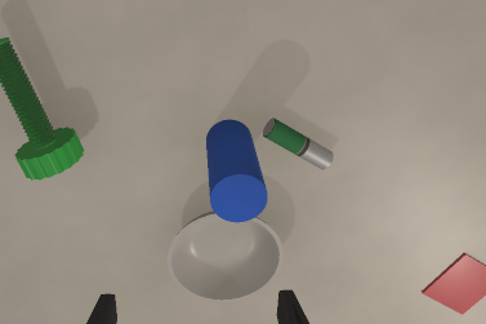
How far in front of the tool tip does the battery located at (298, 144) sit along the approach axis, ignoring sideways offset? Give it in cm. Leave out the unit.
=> 15.7
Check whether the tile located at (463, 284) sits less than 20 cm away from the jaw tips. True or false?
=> False
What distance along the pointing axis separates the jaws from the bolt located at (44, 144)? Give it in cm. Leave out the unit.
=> 14.3
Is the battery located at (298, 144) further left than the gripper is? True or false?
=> False
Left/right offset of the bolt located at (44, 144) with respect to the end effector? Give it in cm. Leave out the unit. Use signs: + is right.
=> -9.3
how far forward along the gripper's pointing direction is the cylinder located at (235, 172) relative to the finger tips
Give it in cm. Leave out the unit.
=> 10.3
